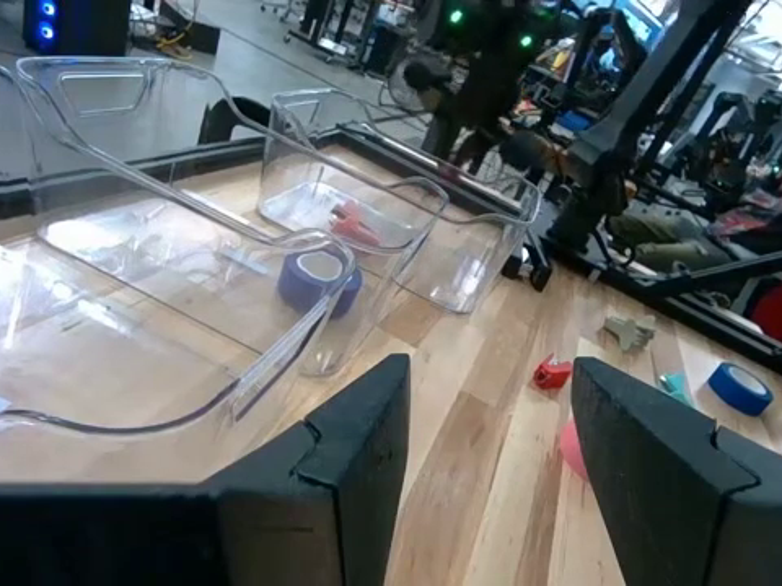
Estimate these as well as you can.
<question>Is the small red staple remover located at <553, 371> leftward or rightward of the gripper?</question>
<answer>right</answer>
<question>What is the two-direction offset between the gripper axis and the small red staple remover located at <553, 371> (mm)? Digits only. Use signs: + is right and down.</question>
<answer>79, 157</answer>
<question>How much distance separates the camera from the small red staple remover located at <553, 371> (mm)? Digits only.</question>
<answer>449</answer>
